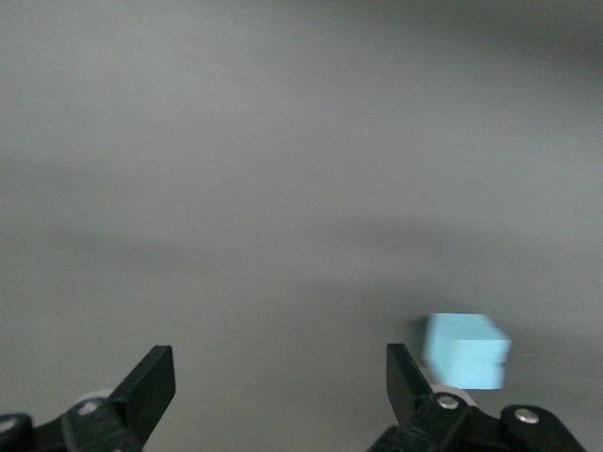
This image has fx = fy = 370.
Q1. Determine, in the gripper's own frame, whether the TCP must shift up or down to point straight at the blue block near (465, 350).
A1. down

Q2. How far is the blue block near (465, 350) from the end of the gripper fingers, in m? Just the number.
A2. 0.302

